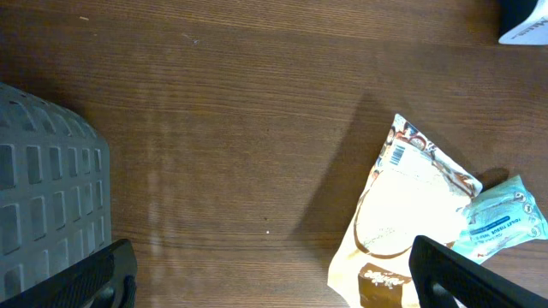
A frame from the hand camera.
> what is distance of the spot at x=367, y=167 to the camera
Report lengths in centimeters.
34.5 centimetres.
> what is distance of the spot at x=74, y=215 to the camera
Report lengths in centimeters.
23.8 centimetres.
> what is distance of the spot at x=31, y=108 to the camera
Report lengths in centimeters.
20.6 centimetres.
> what is distance of the spot at x=415, y=184 to the camera
Report lengths in centimeters.
31.8 centimetres.
> what is distance of the spot at x=507, y=216 to the camera
Report lengths in centimeters.
31.9 centimetres.
